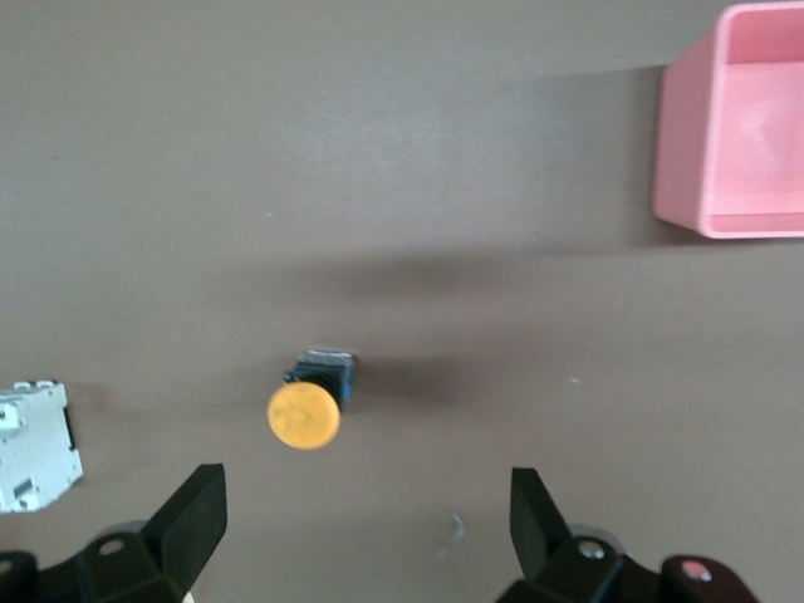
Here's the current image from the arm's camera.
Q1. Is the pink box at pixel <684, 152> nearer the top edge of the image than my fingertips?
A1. Yep

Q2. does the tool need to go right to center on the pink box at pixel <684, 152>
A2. Yep

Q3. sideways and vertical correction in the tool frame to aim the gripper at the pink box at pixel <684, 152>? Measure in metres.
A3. 0.168 metres right, then 0.131 metres up

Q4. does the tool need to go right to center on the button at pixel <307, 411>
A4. Nope

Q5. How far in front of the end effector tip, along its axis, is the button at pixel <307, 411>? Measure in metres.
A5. 0.104 metres

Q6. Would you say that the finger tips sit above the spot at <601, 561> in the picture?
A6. Yep

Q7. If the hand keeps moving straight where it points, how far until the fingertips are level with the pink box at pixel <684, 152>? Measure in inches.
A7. 4.7 inches

